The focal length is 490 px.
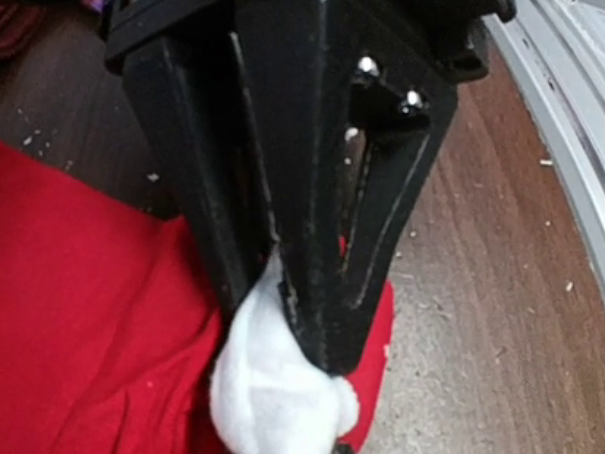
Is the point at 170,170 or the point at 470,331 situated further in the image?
the point at 470,331

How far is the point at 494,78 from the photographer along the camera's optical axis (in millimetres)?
212

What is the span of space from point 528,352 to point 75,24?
22.0cm

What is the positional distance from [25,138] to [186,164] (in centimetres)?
8.8

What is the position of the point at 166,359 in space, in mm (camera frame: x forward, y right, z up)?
(100, -29, -28)

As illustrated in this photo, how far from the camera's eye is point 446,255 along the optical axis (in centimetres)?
15.1

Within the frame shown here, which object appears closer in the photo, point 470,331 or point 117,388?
point 117,388

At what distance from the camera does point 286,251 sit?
91mm

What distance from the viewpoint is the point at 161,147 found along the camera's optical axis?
10.8 centimetres

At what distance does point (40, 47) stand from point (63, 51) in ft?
0.042

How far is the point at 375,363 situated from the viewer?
111 mm

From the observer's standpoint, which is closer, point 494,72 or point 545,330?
point 545,330

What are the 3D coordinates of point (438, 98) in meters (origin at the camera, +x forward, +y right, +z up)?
(0.114, 0.033, 0.031)

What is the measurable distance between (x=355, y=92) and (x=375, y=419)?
80 mm

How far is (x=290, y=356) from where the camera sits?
0.091 metres

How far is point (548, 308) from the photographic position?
14.5cm

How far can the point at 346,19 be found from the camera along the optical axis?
7.9cm

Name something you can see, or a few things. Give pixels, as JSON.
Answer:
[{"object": "cream band", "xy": [277, 410]}]
